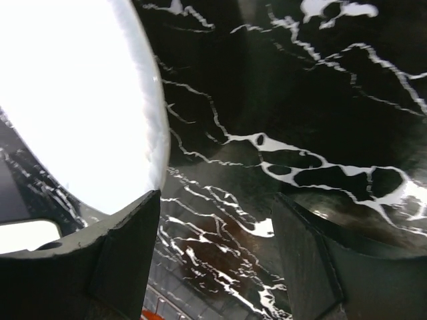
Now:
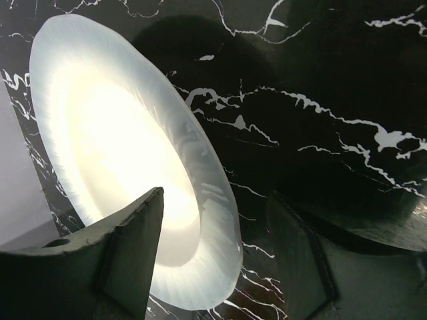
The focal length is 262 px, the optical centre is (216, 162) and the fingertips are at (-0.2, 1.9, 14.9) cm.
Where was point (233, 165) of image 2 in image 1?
[173, 60]
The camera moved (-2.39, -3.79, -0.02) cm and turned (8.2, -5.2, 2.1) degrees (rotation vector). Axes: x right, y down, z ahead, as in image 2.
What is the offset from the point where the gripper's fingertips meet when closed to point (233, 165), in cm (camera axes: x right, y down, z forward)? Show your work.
In image 1: (173, 60)
Lens distortion: small
With the camera's turn undone = (173, 60) rotated by (-8.2, 5.2, -2.1) degrees = (196, 103)
Parallax in y = 103 - 165 = -62 px
Pixels from centre = 103 - 162 = -59 px
Depth = (focal length · move down - pixels from centre · move ahead) / parallax = (262 · (-3.79) - (-59) · (-0.02)) / (-62) = (-992.98 - 1.18) / (-62) = -994.16 / (-62) = 16.0 cm
Right of the camera = (x - centre x) · depth / focal length = (233 - 216) · 16.0 / 262 = 1.0 cm
Down from the camera = (y - centre y) · depth / focal length = (165 - 162) · 16.0 / 262 = 0.2 cm
From the fingertips = (right, down, depth) - fingertips = (1.0, 0.2, 16.0) - (-0.2, 1.9, 14.9) = (1.2, -1.7, 1.1) cm
If I closed now, would that point be between the fingertips? no
